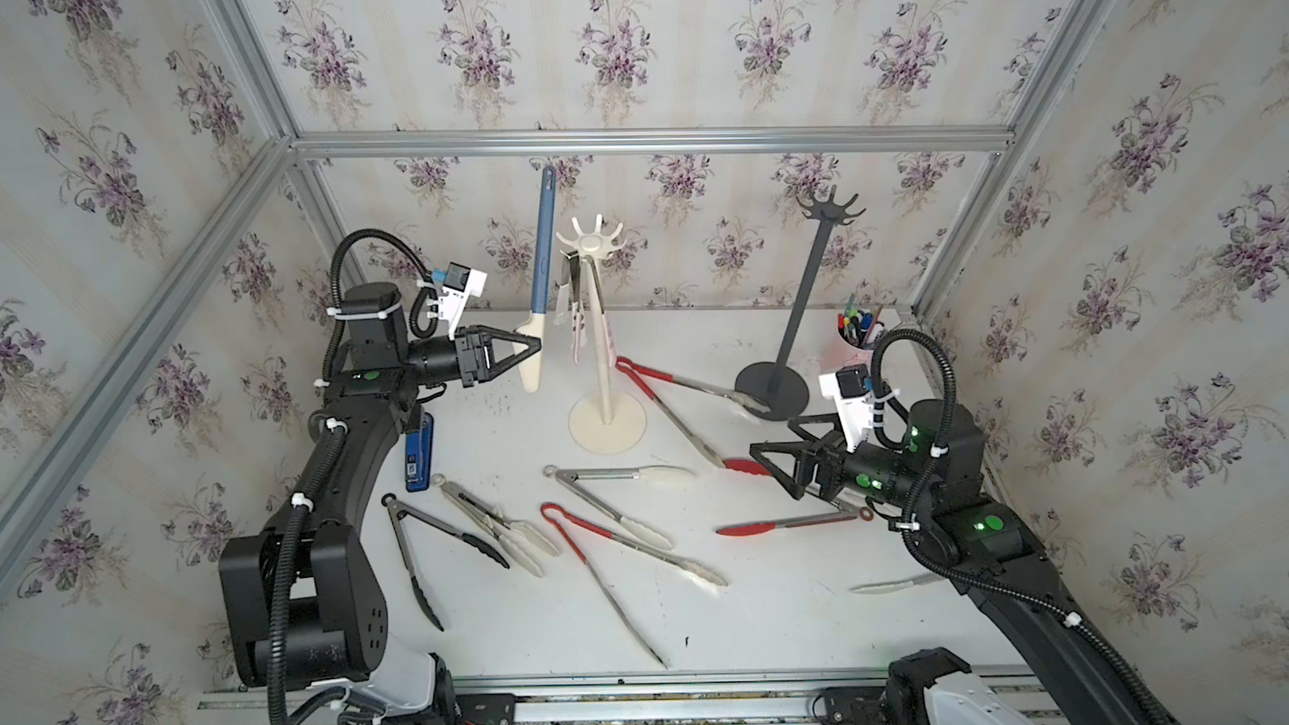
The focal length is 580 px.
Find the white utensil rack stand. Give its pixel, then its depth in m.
(605, 427), 1.044 m
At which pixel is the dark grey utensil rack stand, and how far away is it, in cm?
(777, 390), 109.1 cm
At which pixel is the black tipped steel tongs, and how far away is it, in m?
(400, 506), 0.932 m
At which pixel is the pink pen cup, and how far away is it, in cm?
(857, 327), 104.4 cm
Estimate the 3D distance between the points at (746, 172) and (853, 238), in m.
0.28
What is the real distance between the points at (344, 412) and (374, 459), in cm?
6.0
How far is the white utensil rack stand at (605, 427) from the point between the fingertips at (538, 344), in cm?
33.6
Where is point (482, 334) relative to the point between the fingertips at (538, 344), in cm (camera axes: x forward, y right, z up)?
-4.5, -6.0, 1.1
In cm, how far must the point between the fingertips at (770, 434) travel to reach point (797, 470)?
8.7
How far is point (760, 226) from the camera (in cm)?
114.7
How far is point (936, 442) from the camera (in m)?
0.54
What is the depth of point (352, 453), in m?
0.52
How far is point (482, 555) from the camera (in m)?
0.89
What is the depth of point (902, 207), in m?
1.11
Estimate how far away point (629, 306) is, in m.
1.27
